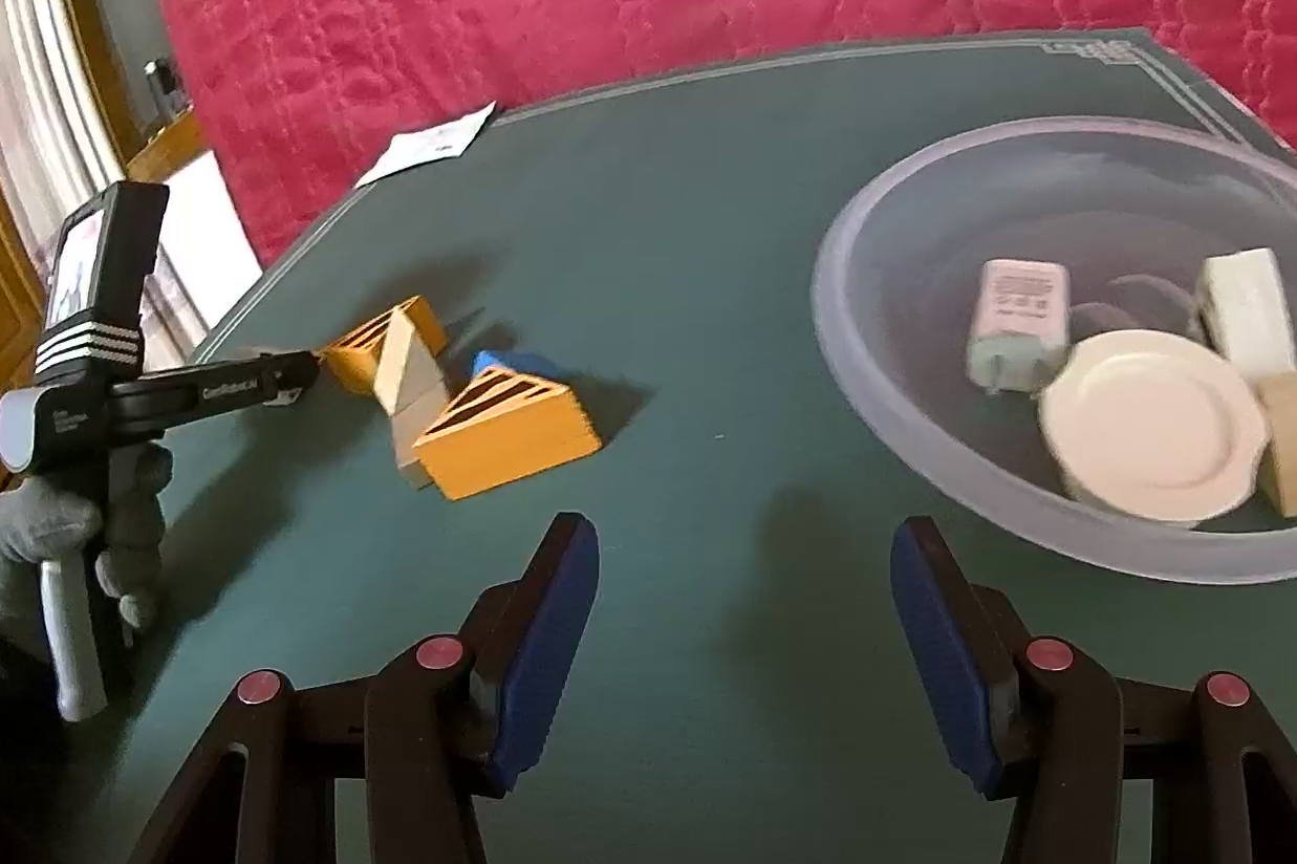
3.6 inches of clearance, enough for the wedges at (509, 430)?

yep

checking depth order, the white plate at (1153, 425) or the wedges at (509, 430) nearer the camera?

The white plate, by the look of it.

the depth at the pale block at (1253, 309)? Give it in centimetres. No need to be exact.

Somewhere near 15 centimetres.

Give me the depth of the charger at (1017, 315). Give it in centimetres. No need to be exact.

It's roughly 18 centimetres from the lens.

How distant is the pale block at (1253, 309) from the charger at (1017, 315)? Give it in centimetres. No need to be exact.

Roughly 8 centimetres in a straight line.

